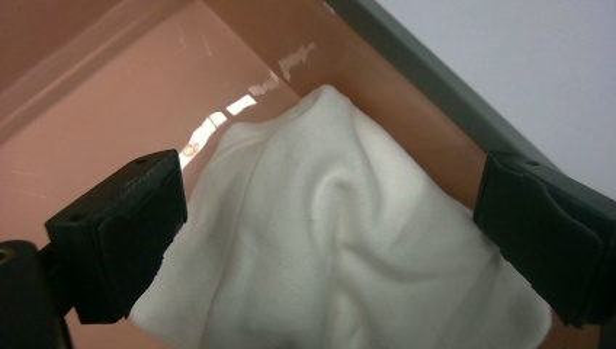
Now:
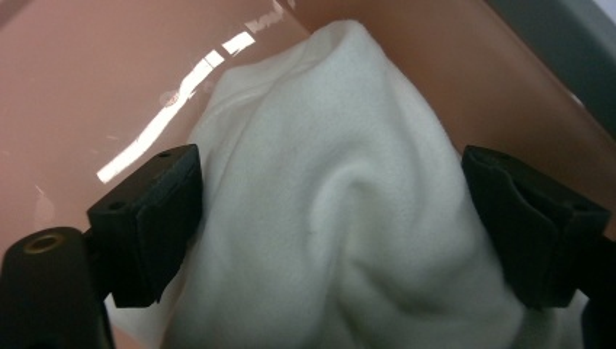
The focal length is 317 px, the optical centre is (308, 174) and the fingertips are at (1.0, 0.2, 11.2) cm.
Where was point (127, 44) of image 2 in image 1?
[151, 105]
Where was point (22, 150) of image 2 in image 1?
[58, 192]
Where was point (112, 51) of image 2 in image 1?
[140, 111]
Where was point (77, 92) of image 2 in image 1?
[109, 143]
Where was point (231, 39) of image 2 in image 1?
[236, 101]
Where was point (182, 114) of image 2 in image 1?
[195, 159]
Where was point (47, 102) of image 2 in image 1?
[84, 152]
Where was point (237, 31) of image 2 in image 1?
[241, 94]
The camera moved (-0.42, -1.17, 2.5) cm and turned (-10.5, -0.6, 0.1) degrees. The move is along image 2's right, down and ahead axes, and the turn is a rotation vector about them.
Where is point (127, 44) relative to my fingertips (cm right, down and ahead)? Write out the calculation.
Same point in image 1: (151, 105)
Lens distortion: small
Corrected for the turn = (151, 105) rotated by (10.5, 0.6, -0.1) degrees = (146, 42)
Shift in x = 146 - 127 = 19 px
Pixels from centre = 146 - 308 = -162 px
Depth = (focal length · move right - pixels from centre · move ahead) / shift = (317 · (-0.42) - (-162) · 2.5) / 19 = (-133.14 - (-405)) / 19 = 271.86 / 19 = 14.3 cm
Right of the camera ≈ -8.3 cm
Down from the camera ≈ -6.0 cm
Offset = (right, down, depth) - fingertips = (-8.3, -6.0, 14.3) - (1.0, 0.2, 11.2) = (-9.3, -6.2, 3.1) cm
Would the fingertips close on that exact spot? no
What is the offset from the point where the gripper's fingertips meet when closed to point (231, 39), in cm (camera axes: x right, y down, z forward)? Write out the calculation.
Same point in image 1: (236, 101)
Lens distortion: small
Corrected for the turn = (236, 101) rotated by (10.5, 0.6, -0.1) degrees = (235, 37)
Shift in x = 235 - 231 = 4 px, too small to triangulate
Depth by eye ≈ 15.1 cm
Right of the camera = (x - centre x) · depth / focal length = (231 - 308) · 15.1 / 317 = -3.7 cm
Down from the camera = (y - centre y) · depth / focal length = (39 - 174) · 15.1 / 317 = -6.4 cm
Offset = (right, down, depth) - fingertips = (-3.7, -6.4, 15.1) - (1.0, 0.2, 11.2) = (-4.7, -6.6, 3.9) cm
Would the fingertips close on that exact spot? no
